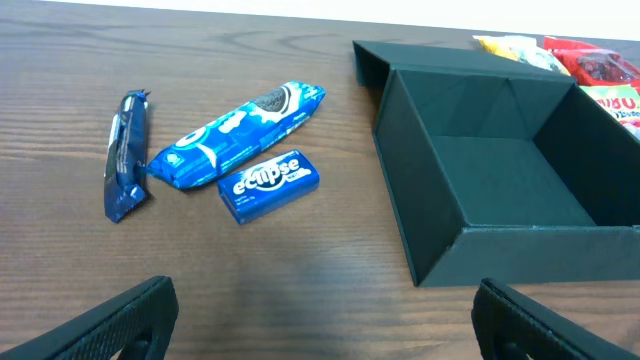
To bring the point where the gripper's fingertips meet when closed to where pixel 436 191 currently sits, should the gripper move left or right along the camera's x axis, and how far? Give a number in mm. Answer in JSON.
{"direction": "right", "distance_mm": 78}

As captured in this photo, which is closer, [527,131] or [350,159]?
[350,159]

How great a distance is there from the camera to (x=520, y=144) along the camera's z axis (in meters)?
0.38

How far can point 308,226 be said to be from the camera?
0.876 ft

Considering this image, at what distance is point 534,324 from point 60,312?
9.96 inches

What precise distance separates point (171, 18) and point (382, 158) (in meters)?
0.41

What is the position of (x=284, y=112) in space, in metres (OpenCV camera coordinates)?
(-0.036, -0.065, 0.309)

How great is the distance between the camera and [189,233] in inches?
9.82

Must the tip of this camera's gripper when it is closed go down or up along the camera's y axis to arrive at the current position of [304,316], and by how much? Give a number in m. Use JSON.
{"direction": "down", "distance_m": 0.057}

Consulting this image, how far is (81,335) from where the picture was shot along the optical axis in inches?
2.44

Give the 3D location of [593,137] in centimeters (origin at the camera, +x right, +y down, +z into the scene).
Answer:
(26.0, -4.2, 30.8)

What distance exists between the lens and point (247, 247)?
24.7cm

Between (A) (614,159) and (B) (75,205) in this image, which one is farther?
(A) (614,159)

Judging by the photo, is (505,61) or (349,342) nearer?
(349,342)

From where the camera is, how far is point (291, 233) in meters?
0.26

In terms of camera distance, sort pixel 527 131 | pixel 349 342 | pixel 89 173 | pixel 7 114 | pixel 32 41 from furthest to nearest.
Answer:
pixel 32 41 → pixel 527 131 → pixel 7 114 → pixel 89 173 → pixel 349 342

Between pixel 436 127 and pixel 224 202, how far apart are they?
0.779 ft

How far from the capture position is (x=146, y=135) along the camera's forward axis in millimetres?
316

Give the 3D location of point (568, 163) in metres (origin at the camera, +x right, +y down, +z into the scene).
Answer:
(0.256, -0.018, 0.334)

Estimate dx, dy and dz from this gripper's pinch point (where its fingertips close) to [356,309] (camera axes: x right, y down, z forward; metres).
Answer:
(0.025, 0.055, 0.130)

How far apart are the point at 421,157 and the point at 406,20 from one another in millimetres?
453

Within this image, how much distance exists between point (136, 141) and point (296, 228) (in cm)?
15.9

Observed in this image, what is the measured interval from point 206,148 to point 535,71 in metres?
0.34

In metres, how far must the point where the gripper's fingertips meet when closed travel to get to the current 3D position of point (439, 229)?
0.14

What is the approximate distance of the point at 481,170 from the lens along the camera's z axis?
33.8 centimetres

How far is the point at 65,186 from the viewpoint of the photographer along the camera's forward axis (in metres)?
0.27

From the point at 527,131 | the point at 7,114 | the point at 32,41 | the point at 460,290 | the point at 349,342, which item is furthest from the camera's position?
the point at 32,41
